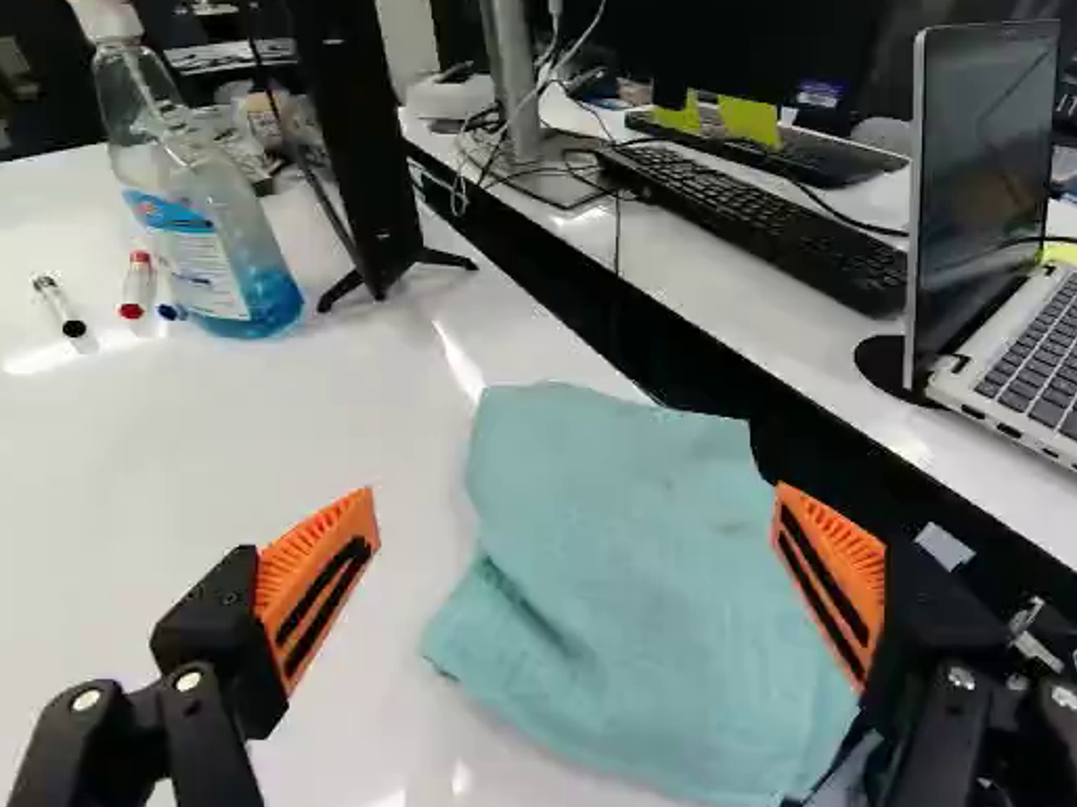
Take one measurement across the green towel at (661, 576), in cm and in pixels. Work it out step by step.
Actual size: about 19.5 cm
Edges: (615, 774), (700, 415)
Size in pixels = sqrt((700 - 615)^2 + (774 - 415)^2) = 369 px
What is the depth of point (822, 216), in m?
0.547
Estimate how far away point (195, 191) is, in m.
0.353
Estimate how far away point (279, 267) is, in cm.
41.3
